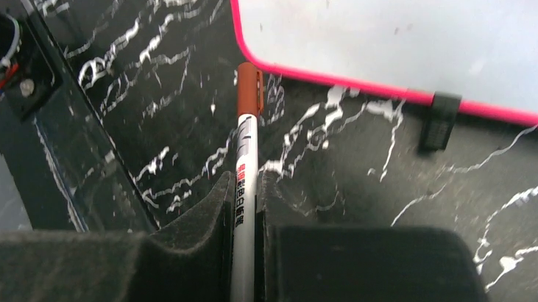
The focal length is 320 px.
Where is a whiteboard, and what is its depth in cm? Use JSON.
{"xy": [403, 29], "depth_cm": 16.5}
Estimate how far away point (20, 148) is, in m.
0.343
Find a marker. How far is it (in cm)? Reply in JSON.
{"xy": [249, 76], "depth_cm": 18.4}
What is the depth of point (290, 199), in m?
0.224
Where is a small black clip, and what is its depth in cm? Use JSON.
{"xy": [444, 105], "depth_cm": 16.5}
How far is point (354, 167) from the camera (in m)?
0.212
